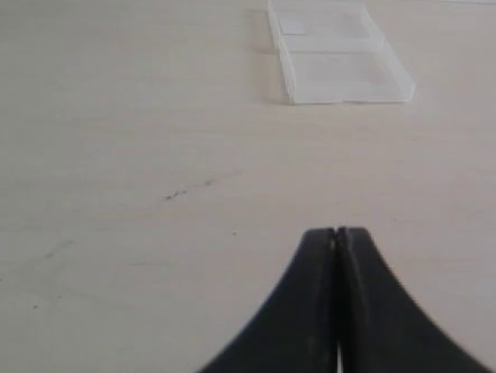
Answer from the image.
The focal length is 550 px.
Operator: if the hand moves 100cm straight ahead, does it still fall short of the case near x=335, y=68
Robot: no
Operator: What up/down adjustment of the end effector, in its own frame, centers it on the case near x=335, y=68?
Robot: down by 6.5cm
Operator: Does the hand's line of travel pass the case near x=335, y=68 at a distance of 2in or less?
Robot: no
